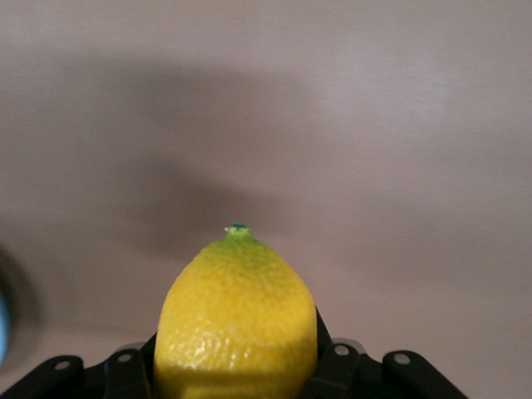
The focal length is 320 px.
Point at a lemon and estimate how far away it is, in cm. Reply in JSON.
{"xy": [237, 336], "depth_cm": 9.6}
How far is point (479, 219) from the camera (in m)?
0.273
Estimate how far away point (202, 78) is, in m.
0.241
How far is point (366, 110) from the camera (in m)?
0.245
